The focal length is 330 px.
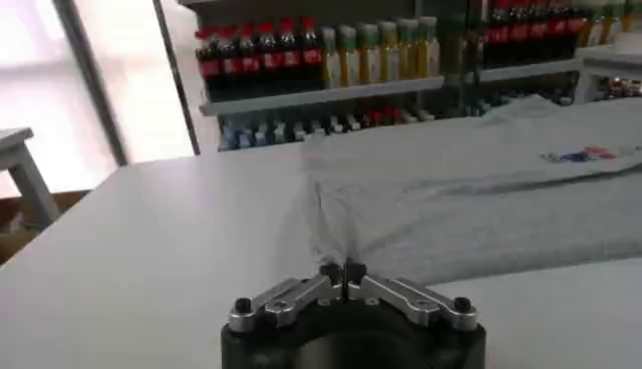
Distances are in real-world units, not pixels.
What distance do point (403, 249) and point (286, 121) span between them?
120.9 cm

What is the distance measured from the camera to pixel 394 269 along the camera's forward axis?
22.0cm

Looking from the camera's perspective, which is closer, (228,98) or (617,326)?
(617,326)

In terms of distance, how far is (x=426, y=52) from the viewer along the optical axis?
46.43 inches

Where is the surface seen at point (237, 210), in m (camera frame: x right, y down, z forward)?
(-0.083, 0.021, 0.324)

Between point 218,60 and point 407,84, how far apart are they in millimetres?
671

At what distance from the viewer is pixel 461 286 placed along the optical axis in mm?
208

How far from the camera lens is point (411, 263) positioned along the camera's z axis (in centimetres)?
22.4

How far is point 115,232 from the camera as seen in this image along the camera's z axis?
0.31m

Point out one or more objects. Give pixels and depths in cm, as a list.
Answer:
- T-shirt (471,202): 29.8 cm

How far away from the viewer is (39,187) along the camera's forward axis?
0.86m

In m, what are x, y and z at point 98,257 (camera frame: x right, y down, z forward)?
(-0.187, 0.057, 0.275)

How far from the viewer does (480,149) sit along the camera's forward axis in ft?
1.29

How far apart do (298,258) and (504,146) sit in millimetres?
299

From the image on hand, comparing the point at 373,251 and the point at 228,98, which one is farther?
the point at 228,98

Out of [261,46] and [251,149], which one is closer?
[251,149]

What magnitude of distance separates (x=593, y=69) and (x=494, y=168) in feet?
3.43

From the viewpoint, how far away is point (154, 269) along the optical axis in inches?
9.93
